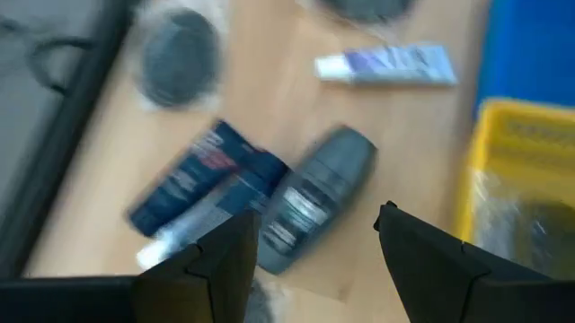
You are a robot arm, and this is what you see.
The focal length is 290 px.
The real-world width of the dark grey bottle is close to 1.6 inches.
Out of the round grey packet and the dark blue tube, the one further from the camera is the round grey packet.
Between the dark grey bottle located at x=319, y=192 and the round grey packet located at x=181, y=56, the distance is 7.0 inches.
